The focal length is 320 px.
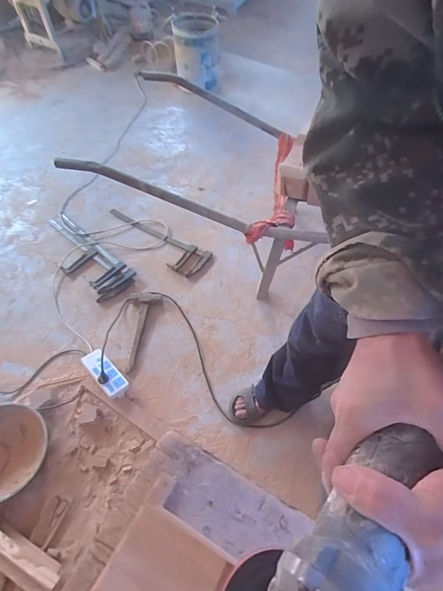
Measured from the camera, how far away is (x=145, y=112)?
2034mm

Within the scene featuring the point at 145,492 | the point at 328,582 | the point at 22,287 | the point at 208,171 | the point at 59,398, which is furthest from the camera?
the point at 208,171

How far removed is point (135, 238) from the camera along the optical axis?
1517 mm

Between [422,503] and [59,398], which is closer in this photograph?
[422,503]

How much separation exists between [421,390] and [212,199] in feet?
5.252

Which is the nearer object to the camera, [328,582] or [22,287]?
[328,582]

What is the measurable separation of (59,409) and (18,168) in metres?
1.350

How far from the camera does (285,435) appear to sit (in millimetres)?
1076

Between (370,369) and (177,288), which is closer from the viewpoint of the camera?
(370,369)

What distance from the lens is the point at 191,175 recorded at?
179.4cm

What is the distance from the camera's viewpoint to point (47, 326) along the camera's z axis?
4.129ft

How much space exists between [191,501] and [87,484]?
0.767 metres

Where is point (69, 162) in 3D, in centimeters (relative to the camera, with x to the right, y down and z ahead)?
(-47.4, -41.5, 101.0)

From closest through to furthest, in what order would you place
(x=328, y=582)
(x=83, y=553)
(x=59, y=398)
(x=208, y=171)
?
(x=328, y=582) < (x=83, y=553) < (x=59, y=398) < (x=208, y=171)

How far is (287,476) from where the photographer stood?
1.002 m

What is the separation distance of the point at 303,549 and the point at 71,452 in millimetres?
1030

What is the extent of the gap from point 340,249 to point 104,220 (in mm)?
1478

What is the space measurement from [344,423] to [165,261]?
1.270m

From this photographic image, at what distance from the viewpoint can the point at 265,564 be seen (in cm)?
25.8

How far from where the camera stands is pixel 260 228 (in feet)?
3.542

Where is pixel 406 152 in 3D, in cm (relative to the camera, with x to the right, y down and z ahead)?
(15.6, -12.0, 27.2)

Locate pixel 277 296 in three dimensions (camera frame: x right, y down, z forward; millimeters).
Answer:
(244, 3, 1403)

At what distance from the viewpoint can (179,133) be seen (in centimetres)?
197.8
